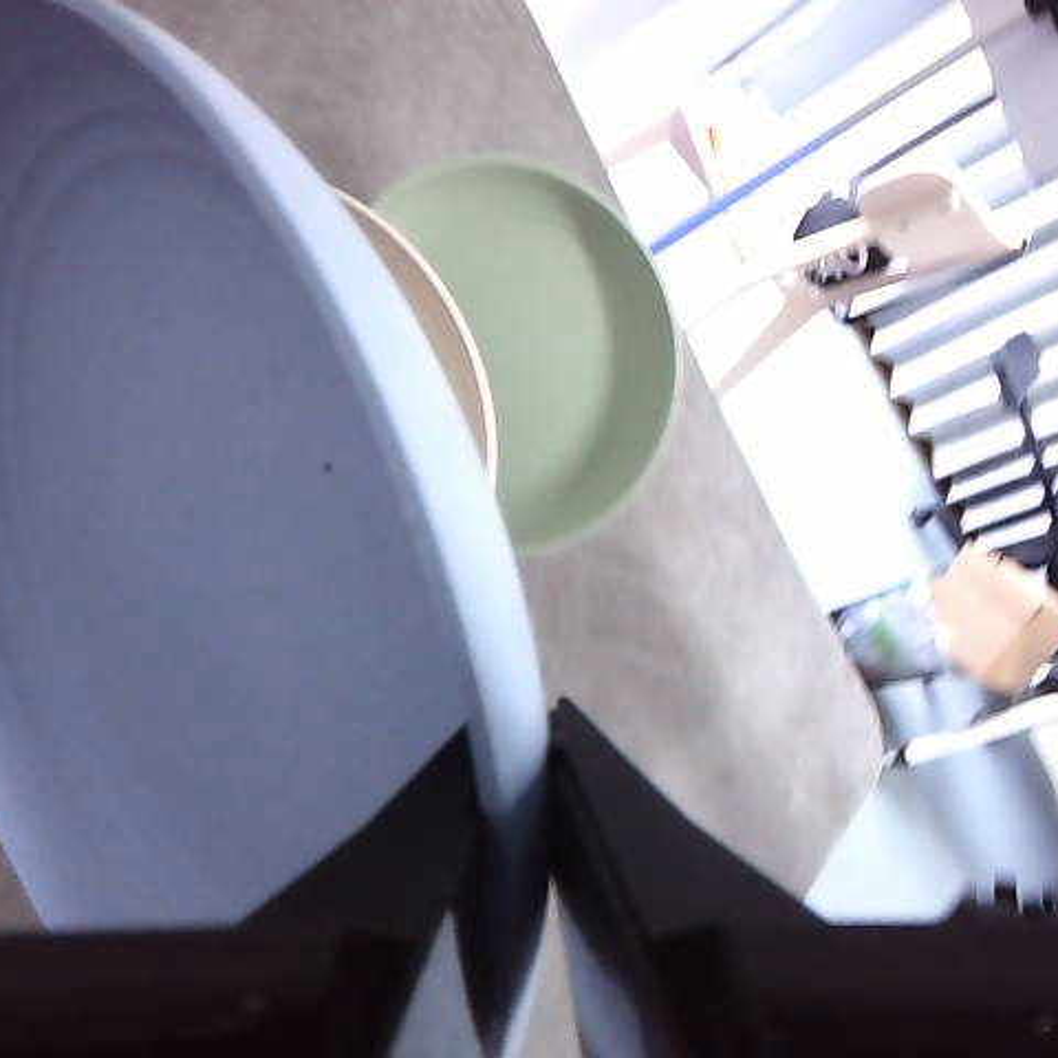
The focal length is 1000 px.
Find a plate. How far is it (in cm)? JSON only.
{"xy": [552, 285], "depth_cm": 50.4}
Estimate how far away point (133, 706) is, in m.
0.206
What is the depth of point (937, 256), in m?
1.716
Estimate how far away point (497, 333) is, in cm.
50.9
